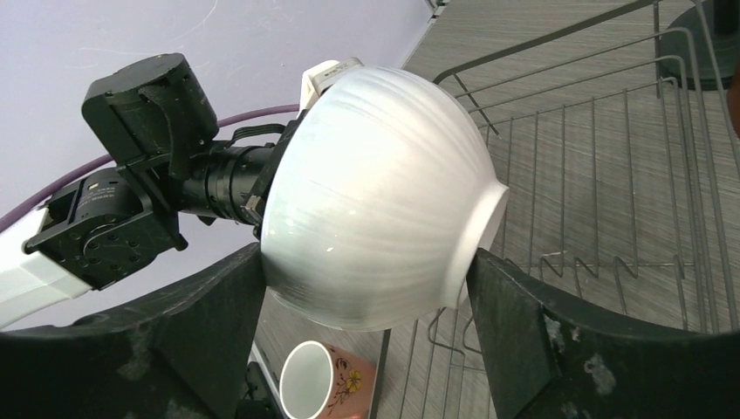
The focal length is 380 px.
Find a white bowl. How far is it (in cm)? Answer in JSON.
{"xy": [384, 211], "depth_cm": 12.2}
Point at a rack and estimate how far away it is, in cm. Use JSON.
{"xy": [613, 143], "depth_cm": 40.3}
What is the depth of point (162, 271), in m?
0.70
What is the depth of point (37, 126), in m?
0.52
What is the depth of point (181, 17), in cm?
55.5
